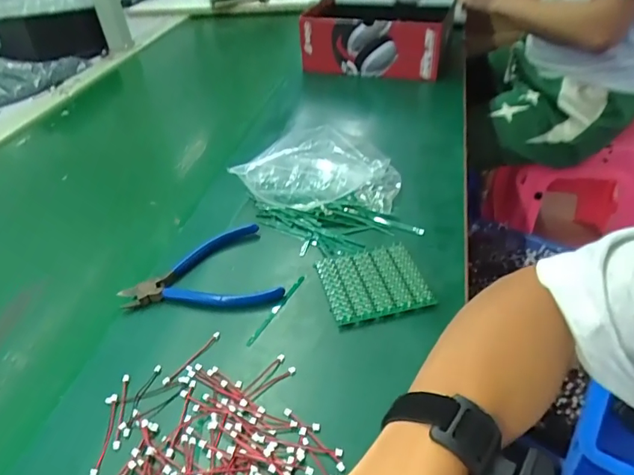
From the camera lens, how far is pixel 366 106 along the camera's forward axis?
82.2 cm

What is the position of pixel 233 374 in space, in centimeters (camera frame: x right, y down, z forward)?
(-6.4, 10.6, 36.3)

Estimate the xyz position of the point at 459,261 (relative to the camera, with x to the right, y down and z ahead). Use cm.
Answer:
(13.8, 2.3, 45.3)

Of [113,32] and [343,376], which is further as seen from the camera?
[113,32]

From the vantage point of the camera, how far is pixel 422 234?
1.583 feet

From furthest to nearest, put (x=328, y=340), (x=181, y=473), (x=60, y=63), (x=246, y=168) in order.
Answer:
(x=60, y=63) > (x=246, y=168) > (x=328, y=340) > (x=181, y=473)

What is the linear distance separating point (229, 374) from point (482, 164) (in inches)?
37.48

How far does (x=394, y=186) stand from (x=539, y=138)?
2.351ft

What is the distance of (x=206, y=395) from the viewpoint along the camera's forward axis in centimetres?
34.9

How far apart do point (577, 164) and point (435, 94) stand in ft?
1.662

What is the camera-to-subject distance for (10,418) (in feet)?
1.162

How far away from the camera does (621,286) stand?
288mm

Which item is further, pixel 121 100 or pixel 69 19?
pixel 121 100

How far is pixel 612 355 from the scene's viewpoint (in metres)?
0.299

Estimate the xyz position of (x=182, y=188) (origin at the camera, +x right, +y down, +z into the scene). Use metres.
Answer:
(-0.360, -0.131, 1.255)

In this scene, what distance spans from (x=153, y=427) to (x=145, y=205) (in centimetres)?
92.6

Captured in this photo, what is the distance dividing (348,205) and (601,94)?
0.931 metres

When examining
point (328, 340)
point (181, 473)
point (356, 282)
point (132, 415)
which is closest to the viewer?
point (181, 473)

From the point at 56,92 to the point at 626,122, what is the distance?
122.8cm

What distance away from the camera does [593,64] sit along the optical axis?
1053 millimetres

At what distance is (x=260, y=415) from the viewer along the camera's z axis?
0.336 metres

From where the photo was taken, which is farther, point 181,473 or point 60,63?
point 60,63

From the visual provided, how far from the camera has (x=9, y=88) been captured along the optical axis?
887mm
